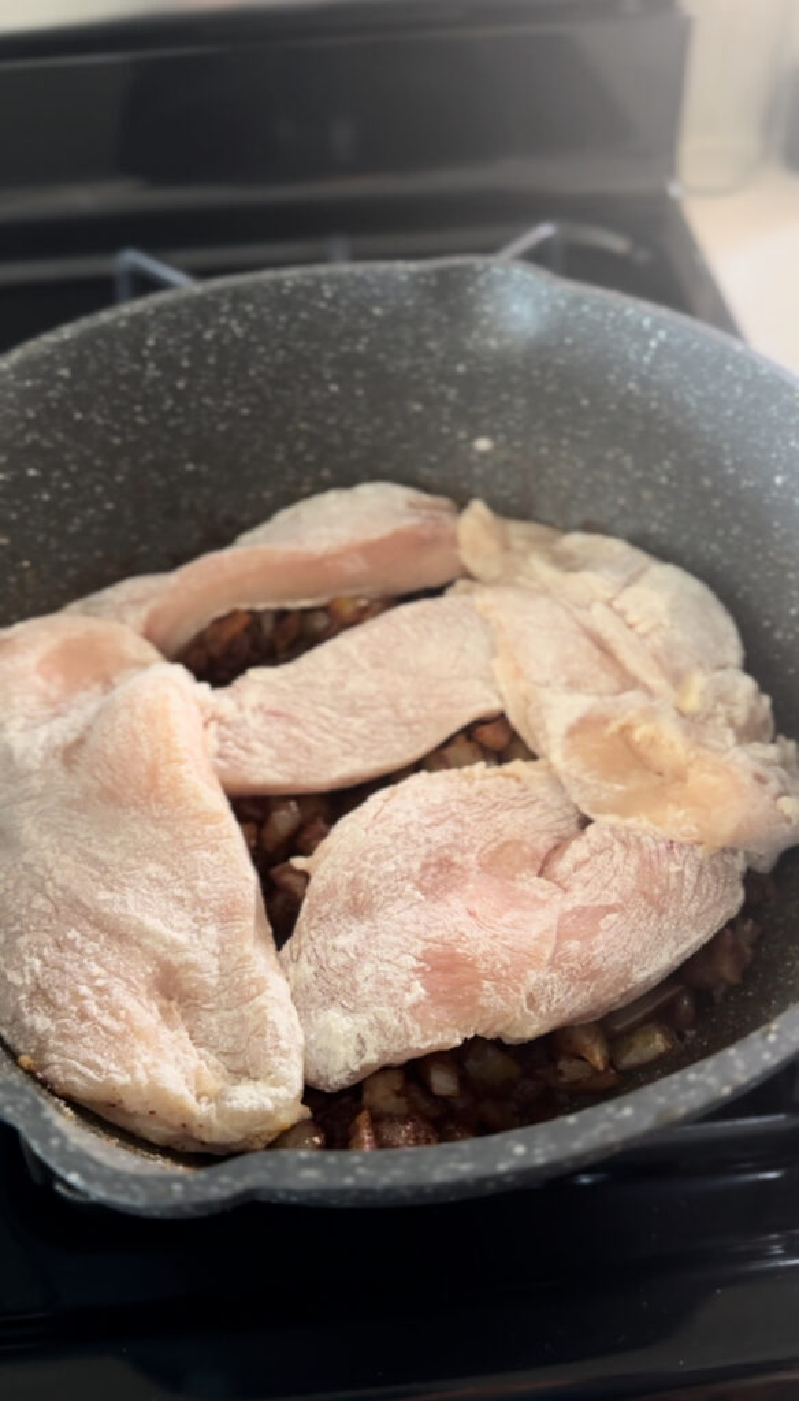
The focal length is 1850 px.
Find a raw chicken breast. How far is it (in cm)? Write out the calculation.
Position in the image: (483, 918)
Endpoints: (286, 965), (740, 863)
Span in the image = √((740 − 286)² + (965 − 863)²) = 465 px
True span ≈ 13.0 cm
Depth = focal length × true span ÷ span in the image = 1850 × 13.0 ÷ 465 = 51.7 cm
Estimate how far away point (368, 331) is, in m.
0.61
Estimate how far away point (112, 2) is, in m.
0.68
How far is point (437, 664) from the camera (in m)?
0.58
